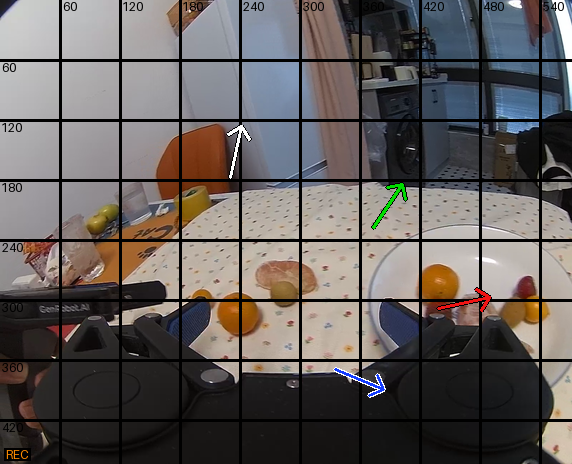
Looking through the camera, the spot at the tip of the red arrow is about 20.2 centimetres away.
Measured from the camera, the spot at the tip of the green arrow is 172.5 centimetres away.
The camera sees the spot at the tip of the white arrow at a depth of 100.3 centimetres.
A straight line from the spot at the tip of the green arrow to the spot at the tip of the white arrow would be 121.1 centimetres long.
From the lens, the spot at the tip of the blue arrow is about 5.2 centimetres away.
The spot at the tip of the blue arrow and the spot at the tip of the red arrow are 22.7 centimetres apart.
